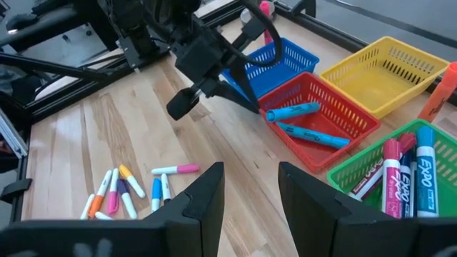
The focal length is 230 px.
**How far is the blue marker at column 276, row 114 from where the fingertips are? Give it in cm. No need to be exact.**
26 cm

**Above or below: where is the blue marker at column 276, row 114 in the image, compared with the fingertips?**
above

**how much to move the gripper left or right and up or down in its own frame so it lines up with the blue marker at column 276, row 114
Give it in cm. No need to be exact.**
right 6 cm, down 5 cm

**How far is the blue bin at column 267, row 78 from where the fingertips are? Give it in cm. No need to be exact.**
41 cm

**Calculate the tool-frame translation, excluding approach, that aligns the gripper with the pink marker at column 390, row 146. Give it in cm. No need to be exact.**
right 19 cm, down 6 cm

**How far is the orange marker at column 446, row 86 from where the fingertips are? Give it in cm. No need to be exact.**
30 cm

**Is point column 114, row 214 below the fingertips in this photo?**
yes

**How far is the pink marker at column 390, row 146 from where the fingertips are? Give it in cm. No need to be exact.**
25 cm

